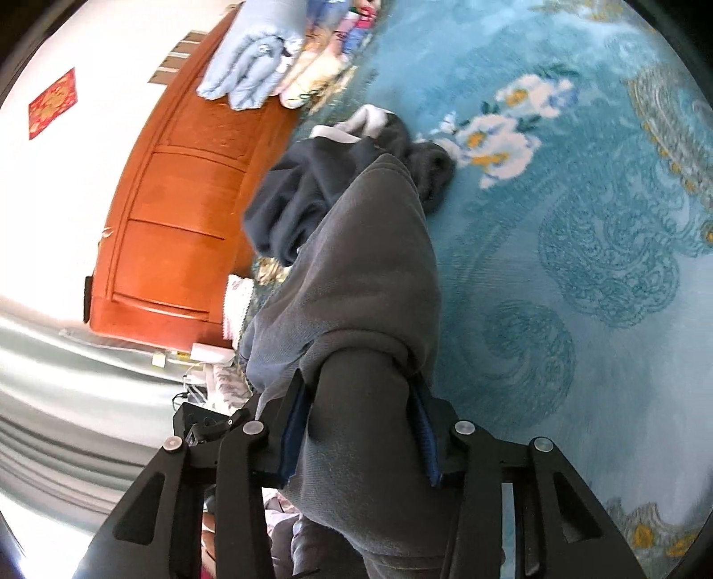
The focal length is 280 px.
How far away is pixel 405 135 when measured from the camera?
329 millimetres

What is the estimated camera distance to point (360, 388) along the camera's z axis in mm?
99

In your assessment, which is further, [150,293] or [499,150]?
[150,293]

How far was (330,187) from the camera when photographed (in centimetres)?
31.3

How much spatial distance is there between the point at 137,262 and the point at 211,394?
1.682 feet

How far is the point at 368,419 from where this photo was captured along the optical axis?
91 mm

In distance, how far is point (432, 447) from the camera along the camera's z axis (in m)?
0.07

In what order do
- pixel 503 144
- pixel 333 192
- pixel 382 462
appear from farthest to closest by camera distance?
1. pixel 333 192
2. pixel 503 144
3. pixel 382 462

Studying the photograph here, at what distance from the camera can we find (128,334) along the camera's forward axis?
0.72 metres

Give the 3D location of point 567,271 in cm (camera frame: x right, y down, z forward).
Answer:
(14.9, -2.4, 15.0)

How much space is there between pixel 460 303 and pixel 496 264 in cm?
4.7

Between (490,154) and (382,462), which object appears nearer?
(382,462)

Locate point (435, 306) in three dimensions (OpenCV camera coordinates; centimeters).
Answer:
(3.8, 0.0, 12.6)

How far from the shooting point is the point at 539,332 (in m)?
0.16

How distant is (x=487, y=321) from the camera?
0.20m

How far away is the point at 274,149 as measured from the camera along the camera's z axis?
891mm

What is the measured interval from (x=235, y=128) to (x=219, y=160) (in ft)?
0.48

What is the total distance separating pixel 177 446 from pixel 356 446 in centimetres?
5.9

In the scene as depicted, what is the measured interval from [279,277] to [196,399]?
0.49 m

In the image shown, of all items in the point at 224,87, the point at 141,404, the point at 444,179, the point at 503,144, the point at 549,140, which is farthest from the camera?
the point at 141,404

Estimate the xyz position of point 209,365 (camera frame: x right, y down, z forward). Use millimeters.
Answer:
(-505, 205, 840)

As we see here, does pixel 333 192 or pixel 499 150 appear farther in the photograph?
pixel 333 192

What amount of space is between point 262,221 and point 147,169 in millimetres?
711
